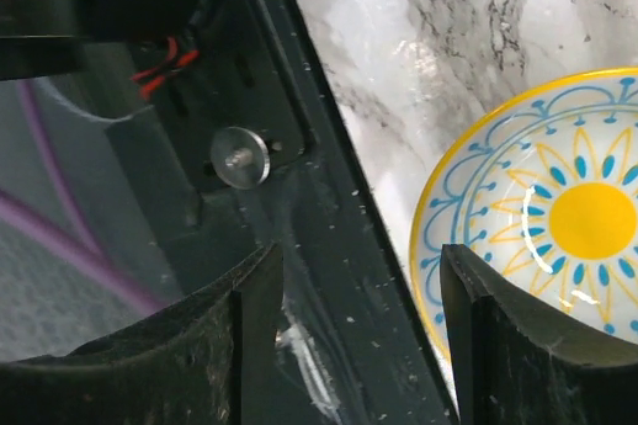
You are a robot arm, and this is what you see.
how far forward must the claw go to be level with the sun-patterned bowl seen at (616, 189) 3.1 cm from the fingertips.
